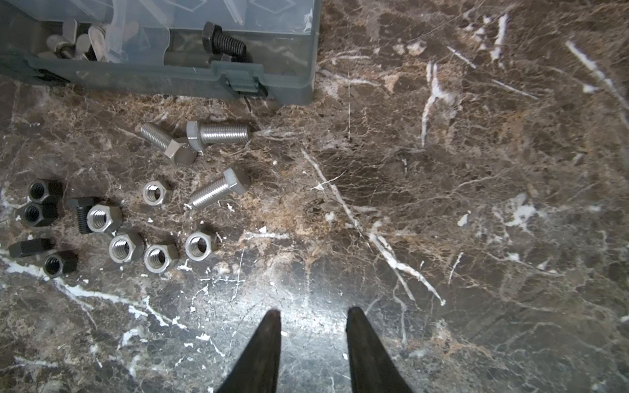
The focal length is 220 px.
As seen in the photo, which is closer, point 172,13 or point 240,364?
point 240,364

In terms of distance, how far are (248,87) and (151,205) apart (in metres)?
0.14

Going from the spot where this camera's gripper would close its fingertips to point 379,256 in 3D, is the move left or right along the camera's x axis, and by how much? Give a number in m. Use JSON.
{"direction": "right", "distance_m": 0.057}

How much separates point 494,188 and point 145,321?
33.3 centimetres

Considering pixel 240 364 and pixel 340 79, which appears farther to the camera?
pixel 340 79

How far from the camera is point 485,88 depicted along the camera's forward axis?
192 mm

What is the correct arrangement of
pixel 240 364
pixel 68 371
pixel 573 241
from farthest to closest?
1. pixel 68 371
2. pixel 573 241
3. pixel 240 364

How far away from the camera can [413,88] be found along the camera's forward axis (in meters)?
0.20

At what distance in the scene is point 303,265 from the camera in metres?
0.20

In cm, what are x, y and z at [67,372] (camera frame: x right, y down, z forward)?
(-23.5, 15.8, 21.2)

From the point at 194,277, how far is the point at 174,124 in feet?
0.45

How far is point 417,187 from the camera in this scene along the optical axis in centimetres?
19.3

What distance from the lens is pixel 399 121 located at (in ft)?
0.65

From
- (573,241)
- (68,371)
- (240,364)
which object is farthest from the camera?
(68,371)

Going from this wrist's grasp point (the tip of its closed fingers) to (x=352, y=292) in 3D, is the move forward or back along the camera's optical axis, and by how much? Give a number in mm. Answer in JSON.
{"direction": "forward", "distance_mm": 98}

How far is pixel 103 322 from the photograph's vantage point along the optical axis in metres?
0.21

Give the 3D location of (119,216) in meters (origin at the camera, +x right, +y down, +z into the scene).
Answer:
(-0.184, 0.019, 0.210)

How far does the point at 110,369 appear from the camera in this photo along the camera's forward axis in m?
0.21

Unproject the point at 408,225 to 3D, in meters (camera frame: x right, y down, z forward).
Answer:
(0.082, 0.025, 0.192)

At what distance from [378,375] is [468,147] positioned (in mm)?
194

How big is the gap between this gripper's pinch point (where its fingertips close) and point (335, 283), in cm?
10.4

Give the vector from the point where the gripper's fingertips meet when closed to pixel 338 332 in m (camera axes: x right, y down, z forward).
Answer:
(0.021, 0.061, 0.098)

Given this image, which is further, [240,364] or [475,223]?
[475,223]

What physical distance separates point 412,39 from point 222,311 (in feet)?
0.94

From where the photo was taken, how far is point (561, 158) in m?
0.18

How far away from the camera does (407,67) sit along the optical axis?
0.20m
